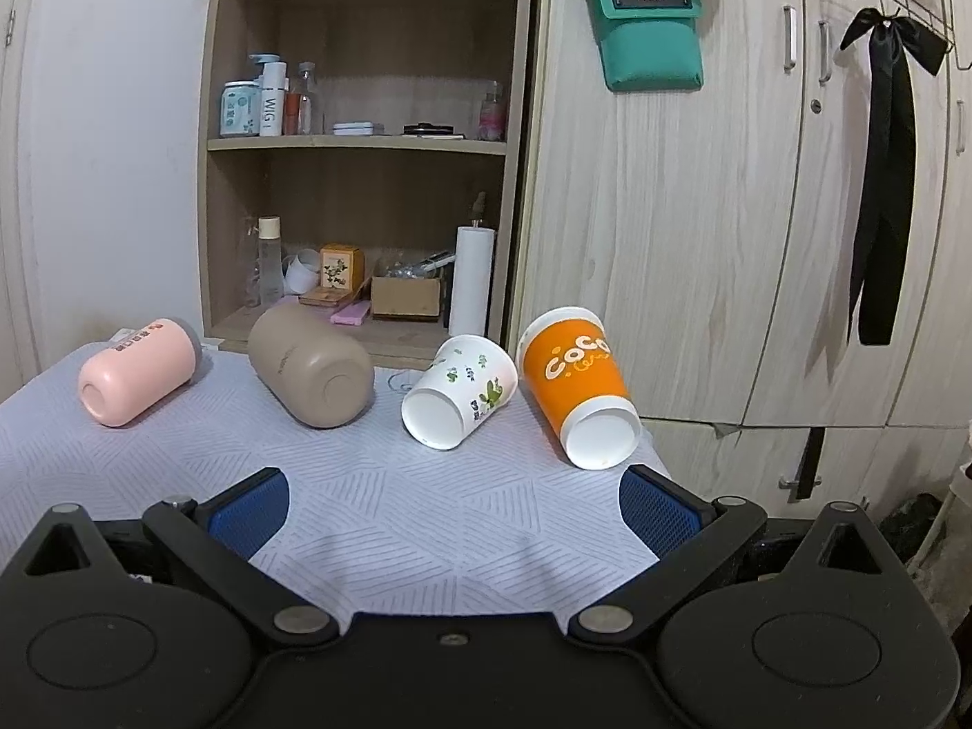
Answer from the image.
If you counted objects on each side of the photo's vertical midline, which side's count, left or right, would include the brown cup at pixel 312,368? Answer: Left
If the pink cup at pixel 138,372 is pushed straight away from the brown cup at pixel 312,368, which way does the pink cup at pixel 138,372 slide in the image, right or left? Answer: Left
Which side of centre, right or left, is the only one the pink cup at pixel 138,372 is present in? Answer: Left
